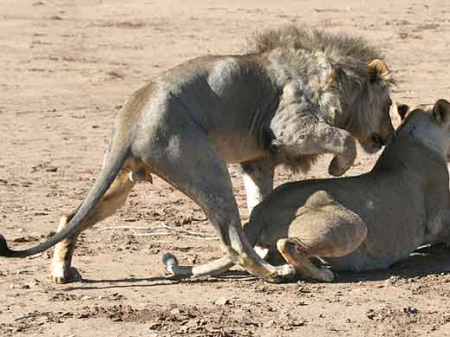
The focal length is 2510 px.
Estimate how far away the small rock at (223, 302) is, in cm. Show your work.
Edges: (214, 302), (230, 302)
True size: about 9.5 cm
Apparent size = 230 - 214 = 16 px
Distance = focal length * true size / apparent size = 2510 * 9.5 / 16 = 1490.3 cm
